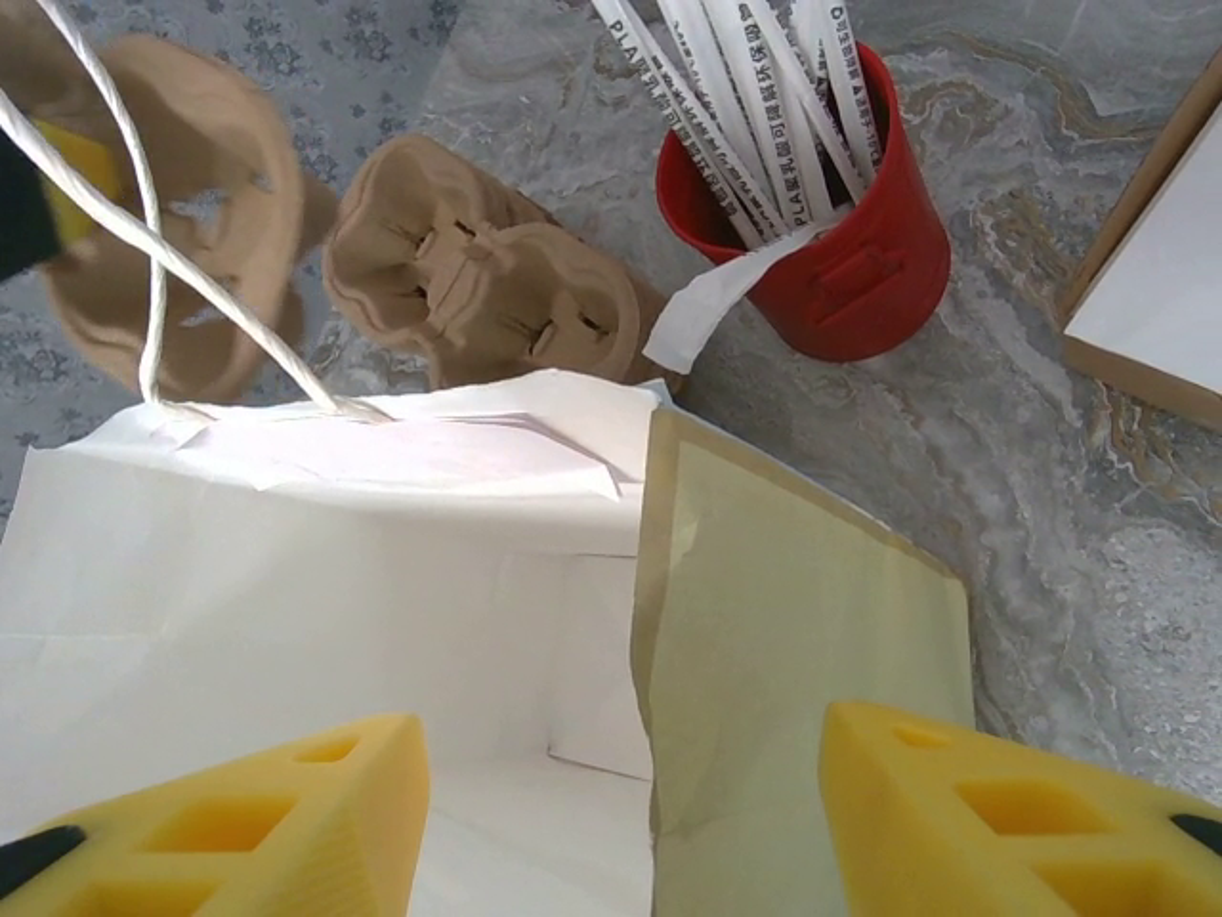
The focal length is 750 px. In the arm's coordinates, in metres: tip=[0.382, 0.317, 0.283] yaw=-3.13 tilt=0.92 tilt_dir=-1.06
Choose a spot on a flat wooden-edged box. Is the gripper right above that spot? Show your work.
Flat wooden-edged box: pixel (1156, 287)
Spot straight below the gripper: (666, 739)
Offset right in the picture: about 0.092 m
Offset up in the picture: about 0.139 m
Picture right, in the arm's axes = (cos(yaw), sin(yaw)) = (cos(-3.13), sin(-3.13)) = (-1.000, -0.012)
Picture up, in the arm's axes = (-sin(yaw), cos(yaw)) = (0.012, -1.000)
Move = offset right * picture right + offset up * picture up = 0.092 * (-1.000, -0.012) + 0.139 * (0.012, -1.000) = (-0.090, -0.140) m
New position = tip + move = (0.382, 0.317) + (-0.090, -0.140) = (0.292, 0.177) m
Length of the move = sqrt((-0.090)^2 + (-0.140)^2) = 0.166 m
Lined up (within 0.02 m)? 0.166 >= 0.02, so no
